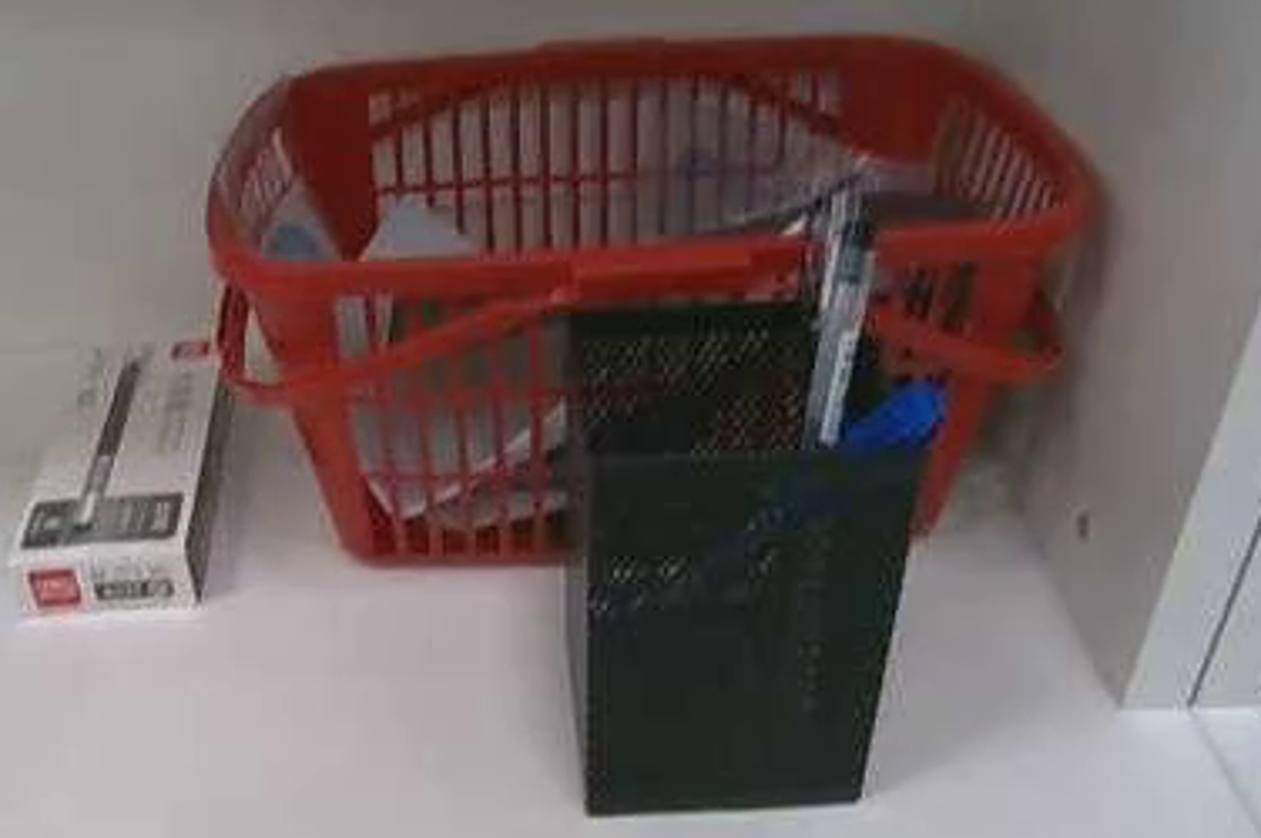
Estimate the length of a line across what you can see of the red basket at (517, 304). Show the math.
Physical size ≈ 24.2 cm
Opposite edges: (223, 329), (1049, 261)
Size in the image = sqrt((1049 - 223)^2 + (329 - 261)^2) = 829 px
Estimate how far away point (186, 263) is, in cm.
54.3
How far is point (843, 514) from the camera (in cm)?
28.5
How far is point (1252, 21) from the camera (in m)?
0.29
